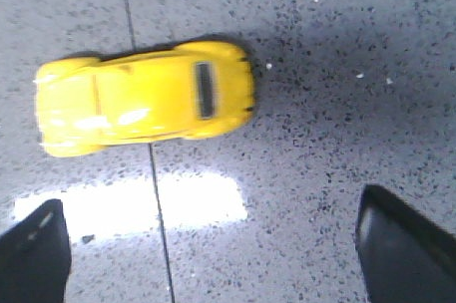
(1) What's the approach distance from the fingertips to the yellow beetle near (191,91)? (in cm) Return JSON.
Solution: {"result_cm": 11.4}
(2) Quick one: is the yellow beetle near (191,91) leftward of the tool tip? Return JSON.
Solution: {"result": true}
